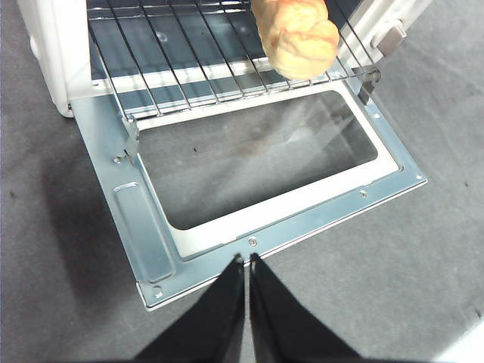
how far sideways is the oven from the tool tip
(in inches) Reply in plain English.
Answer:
Close to 0.9 inches left.
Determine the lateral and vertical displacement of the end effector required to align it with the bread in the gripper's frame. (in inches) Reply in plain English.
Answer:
Jog 1.7 inches right and 3.2 inches up.
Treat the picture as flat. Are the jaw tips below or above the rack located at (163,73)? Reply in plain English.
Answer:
In the picture, the jaw tips are below the rack located at (163,73).
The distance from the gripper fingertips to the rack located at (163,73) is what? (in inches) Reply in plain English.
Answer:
8.0 inches.
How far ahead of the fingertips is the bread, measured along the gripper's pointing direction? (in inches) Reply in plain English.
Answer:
7.4 inches ahead.
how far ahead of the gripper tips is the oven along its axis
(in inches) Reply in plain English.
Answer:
Looks like 8.0 inches.
